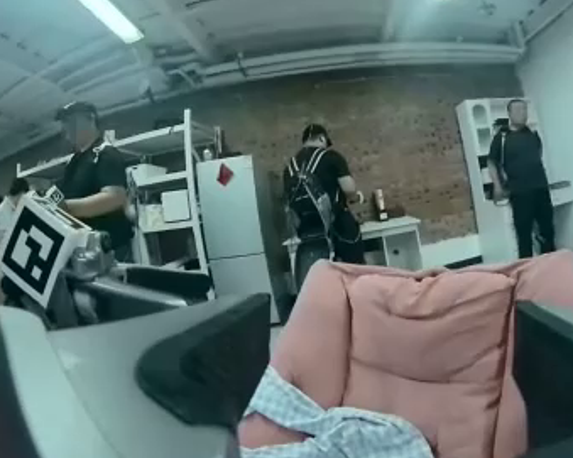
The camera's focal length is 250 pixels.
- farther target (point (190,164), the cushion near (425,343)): Point (190,164).
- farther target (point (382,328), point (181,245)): Point (181,245).
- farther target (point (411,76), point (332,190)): Point (411,76).
